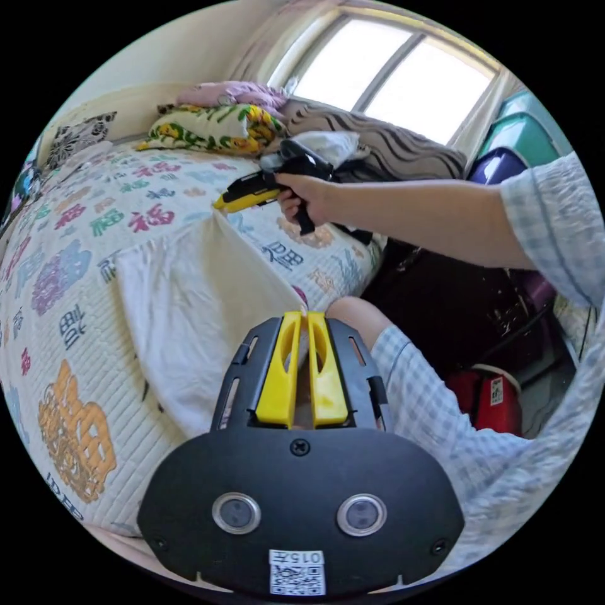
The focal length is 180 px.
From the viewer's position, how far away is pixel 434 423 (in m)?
0.147

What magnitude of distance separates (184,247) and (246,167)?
0.680 m

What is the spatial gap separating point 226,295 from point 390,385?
245 mm

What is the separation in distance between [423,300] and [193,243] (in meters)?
0.577

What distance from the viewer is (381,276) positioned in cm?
60.4

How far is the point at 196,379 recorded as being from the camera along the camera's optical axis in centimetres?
16.3

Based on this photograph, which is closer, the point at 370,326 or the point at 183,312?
the point at 183,312

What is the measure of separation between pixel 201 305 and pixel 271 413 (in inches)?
7.81

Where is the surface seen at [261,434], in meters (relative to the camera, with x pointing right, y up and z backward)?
(-0.014, -0.041, -0.048)

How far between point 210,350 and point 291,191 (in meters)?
0.249

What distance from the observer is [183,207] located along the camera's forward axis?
30.7cm

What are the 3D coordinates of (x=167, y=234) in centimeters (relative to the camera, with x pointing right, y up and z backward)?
(-25.2, 13.7, -24.8)

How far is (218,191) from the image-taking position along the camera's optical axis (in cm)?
40.2

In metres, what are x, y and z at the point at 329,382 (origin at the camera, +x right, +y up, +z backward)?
(0.011, -0.032, -0.073)

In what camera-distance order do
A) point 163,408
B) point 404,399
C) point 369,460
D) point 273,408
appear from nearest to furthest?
point 369,460, point 273,408, point 163,408, point 404,399

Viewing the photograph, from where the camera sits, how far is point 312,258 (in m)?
0.377

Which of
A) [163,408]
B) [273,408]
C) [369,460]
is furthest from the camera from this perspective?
[163,408]

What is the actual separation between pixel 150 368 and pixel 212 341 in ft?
0.266

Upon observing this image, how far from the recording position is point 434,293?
16.80 inches

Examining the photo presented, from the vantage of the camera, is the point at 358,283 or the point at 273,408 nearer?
the point at 273,408

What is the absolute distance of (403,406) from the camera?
173 mm

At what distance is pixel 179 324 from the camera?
7.24 inches

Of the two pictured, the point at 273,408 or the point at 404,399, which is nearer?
the point at 273,408
